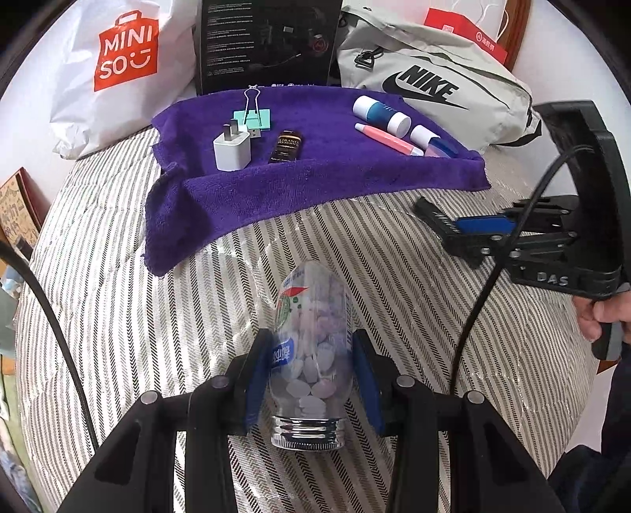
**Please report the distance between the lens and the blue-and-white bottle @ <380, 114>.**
252 mm

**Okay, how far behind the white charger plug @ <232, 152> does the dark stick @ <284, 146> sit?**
28 mm

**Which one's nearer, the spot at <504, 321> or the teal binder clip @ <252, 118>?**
the spot at <504, 321>

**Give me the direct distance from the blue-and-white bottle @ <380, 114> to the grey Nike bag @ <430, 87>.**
138 mm

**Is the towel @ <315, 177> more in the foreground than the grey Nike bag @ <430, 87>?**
yep

